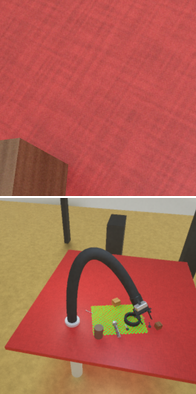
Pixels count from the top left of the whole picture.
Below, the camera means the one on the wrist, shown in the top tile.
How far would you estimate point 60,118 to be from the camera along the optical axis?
0.701 ft

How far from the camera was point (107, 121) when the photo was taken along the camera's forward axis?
0.202 meters

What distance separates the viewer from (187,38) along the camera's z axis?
20.1 cm

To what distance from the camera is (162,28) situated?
0.208m

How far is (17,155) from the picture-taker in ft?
0.568

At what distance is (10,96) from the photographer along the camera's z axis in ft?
0.762

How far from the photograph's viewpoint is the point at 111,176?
0.190 metres
